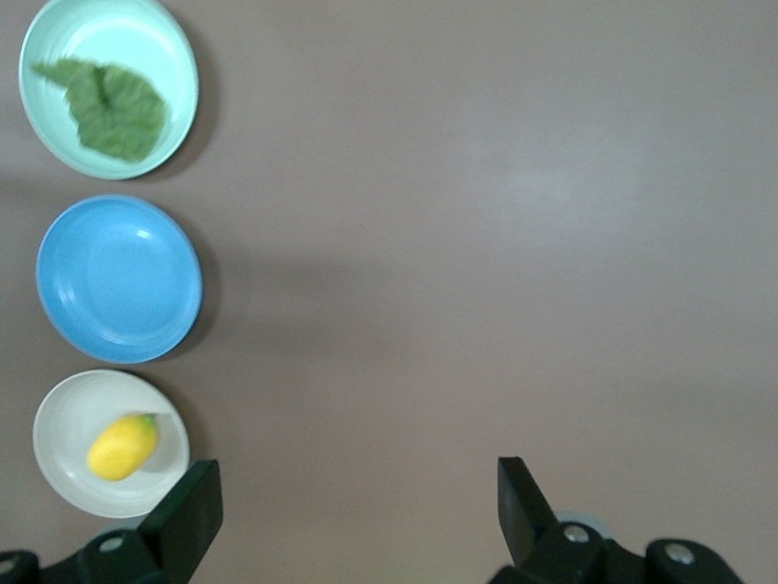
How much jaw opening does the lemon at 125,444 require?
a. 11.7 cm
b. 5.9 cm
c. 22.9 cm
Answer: b
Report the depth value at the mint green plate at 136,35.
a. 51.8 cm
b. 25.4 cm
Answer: a
